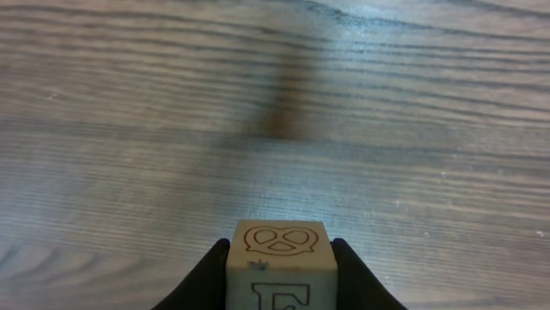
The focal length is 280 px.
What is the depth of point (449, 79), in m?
0.14
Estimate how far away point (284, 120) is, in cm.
14.9
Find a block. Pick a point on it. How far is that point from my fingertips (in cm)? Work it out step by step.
Where the fingertips would meet: pixel (272, 254), depth: about 9.5 cm
Block: pixel (281, 268), depth: about 7.5 cm
Ahead = object depth - fingertip depth = 7.5 - 9.5 = -2.0 cm
Right of the fingertips: about 0.2 cm
Down from the fingertips: about -0.3 cm
Straight-line distance = sqrt(ahead^2 + right^2 + down^2) = sqrt((-2.0)^2 + 0.2^2 + (-0.3)^2) = 2.0 cm
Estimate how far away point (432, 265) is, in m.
0.17
